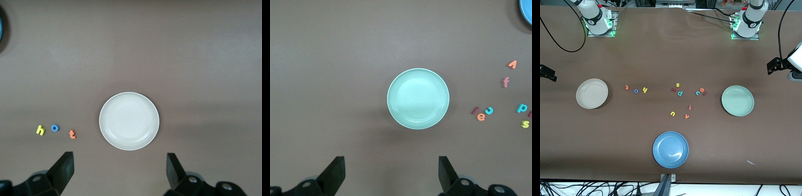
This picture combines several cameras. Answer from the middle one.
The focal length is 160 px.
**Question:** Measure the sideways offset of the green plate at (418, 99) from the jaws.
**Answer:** right by 61 mm

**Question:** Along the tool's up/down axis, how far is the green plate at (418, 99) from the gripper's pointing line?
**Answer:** up by 33 mm

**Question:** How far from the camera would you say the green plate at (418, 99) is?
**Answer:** 520 mm

